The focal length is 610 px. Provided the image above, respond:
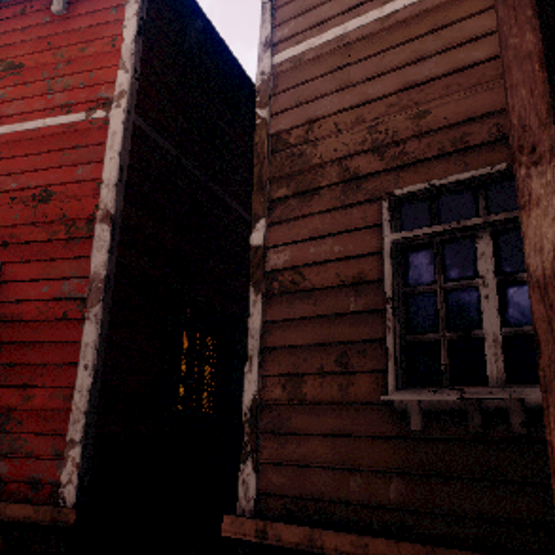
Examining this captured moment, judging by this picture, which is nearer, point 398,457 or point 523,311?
point 398,457

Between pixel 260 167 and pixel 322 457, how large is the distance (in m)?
2.52

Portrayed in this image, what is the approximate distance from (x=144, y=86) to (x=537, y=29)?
18.5 ft

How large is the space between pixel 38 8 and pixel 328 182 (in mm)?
5044

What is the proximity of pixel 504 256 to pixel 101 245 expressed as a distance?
22.7 feet

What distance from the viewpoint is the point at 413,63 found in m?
4.65

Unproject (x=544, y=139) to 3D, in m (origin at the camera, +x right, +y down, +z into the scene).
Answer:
(0.89, -0.47, 2.00)

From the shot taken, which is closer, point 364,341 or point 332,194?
point 364,341

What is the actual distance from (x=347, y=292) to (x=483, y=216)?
1.16 m

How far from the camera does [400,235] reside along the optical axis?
4.38 m

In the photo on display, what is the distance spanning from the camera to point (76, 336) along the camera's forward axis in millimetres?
6019

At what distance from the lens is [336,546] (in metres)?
4.19

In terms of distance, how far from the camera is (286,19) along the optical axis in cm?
568

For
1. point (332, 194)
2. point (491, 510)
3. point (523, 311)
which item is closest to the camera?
point (491, 510)

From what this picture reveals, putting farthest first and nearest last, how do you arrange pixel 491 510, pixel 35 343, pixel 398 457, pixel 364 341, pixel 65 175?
pixel 65 175 → pixel 35 343 → pixel 364 341 → pixel 398 457 → pixel 491 510

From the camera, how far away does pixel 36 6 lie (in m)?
7.44

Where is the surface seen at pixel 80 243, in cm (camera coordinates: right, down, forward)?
(-205, -38, 629)

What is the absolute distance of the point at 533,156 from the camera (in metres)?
2.02

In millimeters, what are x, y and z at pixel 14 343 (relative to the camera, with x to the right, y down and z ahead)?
(-2690, 650, 6266)

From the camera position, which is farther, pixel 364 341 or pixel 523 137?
pixel 364 341

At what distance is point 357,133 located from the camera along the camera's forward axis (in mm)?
4853

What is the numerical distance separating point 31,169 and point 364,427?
15.6 feet

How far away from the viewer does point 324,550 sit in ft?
13.9
